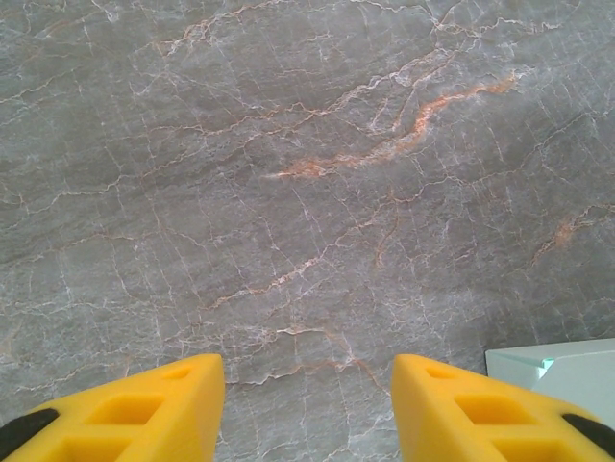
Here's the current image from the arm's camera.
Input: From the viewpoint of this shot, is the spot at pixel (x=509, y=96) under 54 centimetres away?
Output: yes
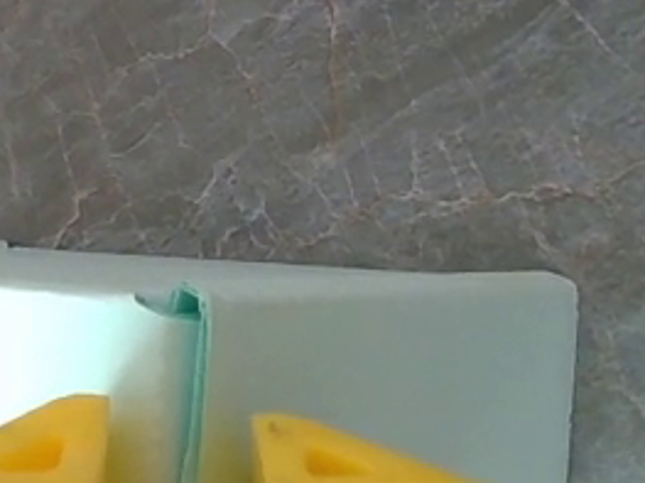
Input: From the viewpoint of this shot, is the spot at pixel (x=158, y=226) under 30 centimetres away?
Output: yes
